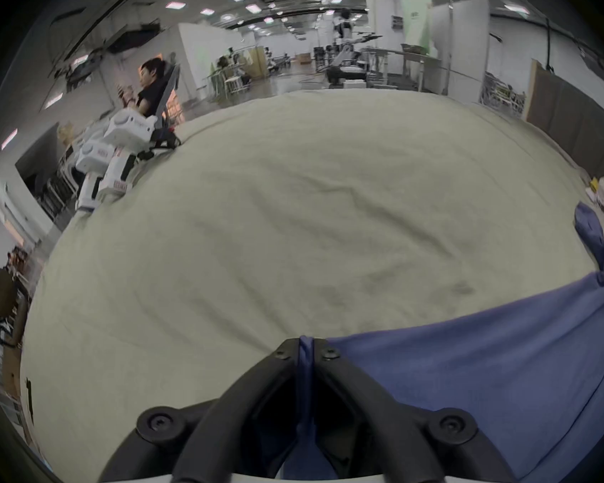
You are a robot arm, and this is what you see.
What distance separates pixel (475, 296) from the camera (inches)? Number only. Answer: 4.6
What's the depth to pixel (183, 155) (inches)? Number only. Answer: 15.7
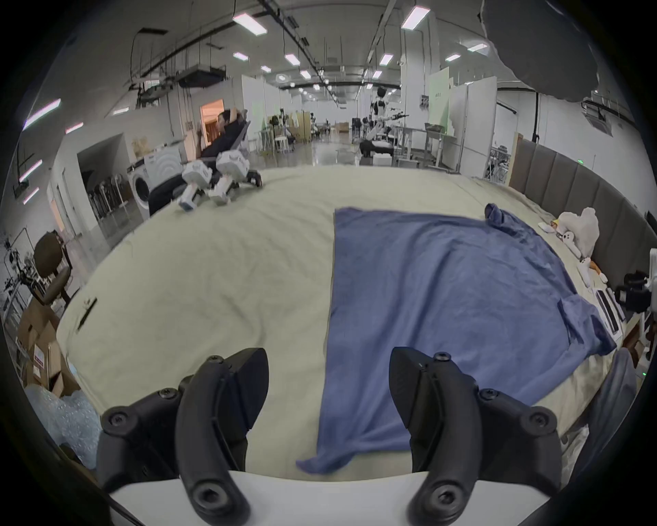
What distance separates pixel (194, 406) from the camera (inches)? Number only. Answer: 1.8
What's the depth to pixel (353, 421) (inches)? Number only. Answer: 5.9
